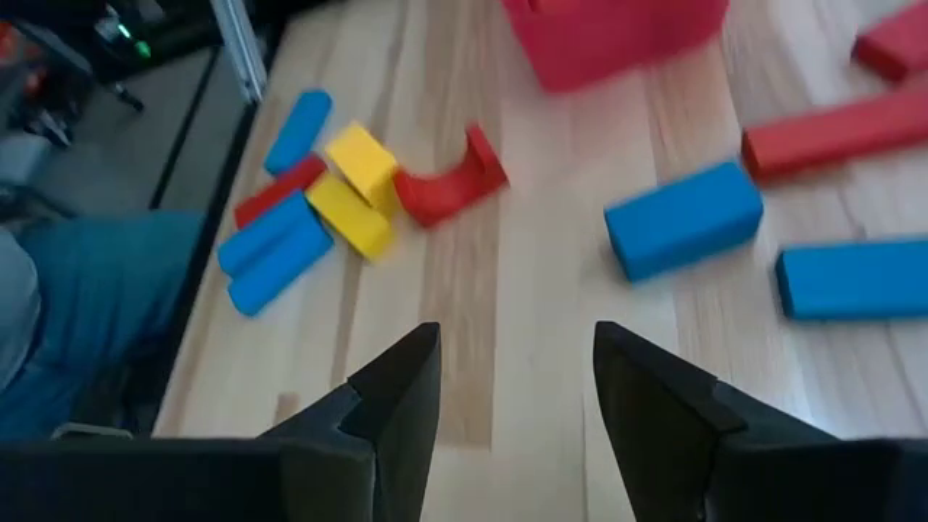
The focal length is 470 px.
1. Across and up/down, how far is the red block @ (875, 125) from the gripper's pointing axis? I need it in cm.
16.7 right, then 4.2 up
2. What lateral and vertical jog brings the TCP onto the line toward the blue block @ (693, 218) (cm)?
8.5 right, then 0.4 up
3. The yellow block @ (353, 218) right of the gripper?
No
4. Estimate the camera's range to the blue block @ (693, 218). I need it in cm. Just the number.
20.0
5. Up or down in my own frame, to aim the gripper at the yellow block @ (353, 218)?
down
